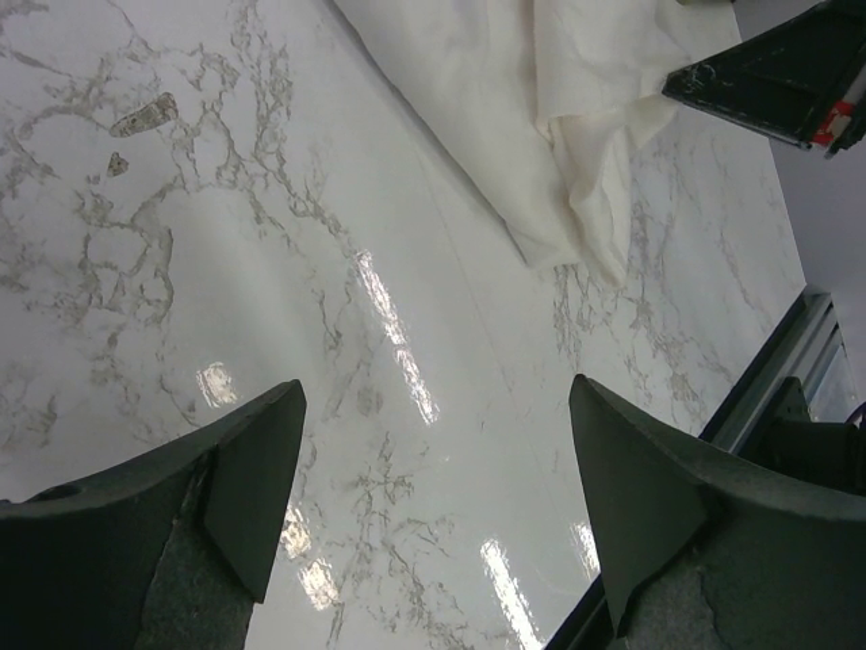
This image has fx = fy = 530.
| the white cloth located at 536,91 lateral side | right |
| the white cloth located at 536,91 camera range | 27.8 cm |
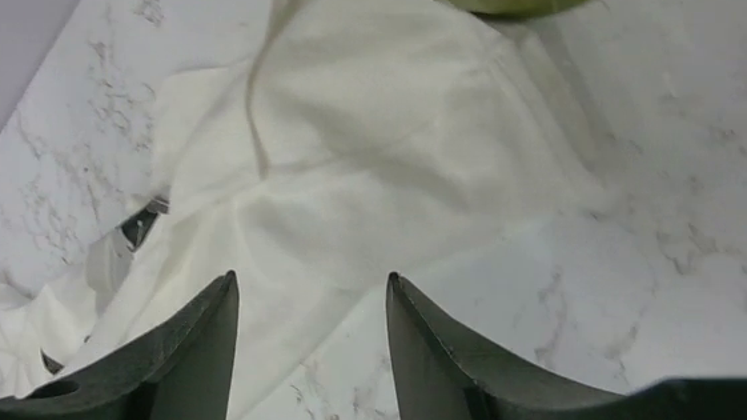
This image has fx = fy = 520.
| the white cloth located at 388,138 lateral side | right |
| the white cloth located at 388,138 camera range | 26.3 cm |
